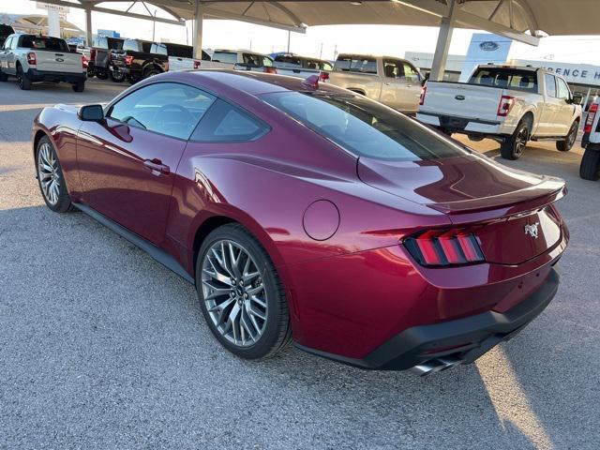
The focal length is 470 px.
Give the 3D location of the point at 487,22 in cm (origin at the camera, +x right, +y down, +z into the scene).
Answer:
(711, -772, 1792)

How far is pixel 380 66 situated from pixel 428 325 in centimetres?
1285

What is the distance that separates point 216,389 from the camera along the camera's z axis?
2459mm

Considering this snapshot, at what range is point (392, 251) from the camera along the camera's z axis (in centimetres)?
197

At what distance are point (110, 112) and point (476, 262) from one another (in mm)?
3160

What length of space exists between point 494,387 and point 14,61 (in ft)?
60.8

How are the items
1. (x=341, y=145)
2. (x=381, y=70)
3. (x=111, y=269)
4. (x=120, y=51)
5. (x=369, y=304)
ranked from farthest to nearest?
(x=120, y=51)
(x=381, y=70)
(x=111, y=269)
(x=341, y=145)
(x=369, y=304)

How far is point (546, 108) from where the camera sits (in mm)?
10867

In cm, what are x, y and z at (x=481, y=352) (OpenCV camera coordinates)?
(85, 59, 220)

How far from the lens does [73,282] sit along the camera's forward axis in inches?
134

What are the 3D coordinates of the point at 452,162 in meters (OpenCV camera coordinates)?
(0.89, -0.36, 2.75)

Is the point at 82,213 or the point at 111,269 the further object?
the point at 82,213

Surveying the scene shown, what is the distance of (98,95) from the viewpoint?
16.6 metres

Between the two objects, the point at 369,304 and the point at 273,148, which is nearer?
the point at 369,304

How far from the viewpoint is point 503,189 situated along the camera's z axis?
2.35 metres

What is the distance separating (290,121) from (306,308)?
1.07 meters

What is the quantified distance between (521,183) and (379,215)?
100 cm

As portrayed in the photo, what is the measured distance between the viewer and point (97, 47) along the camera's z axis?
86.3ft

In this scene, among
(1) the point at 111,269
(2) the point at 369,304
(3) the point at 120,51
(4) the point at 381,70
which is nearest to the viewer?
(2) the point at 369,304

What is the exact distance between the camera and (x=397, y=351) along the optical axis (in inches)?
81.0

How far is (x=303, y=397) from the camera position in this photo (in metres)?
2.46

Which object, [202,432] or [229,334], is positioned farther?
[229,334]

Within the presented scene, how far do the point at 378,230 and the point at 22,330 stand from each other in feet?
7.25
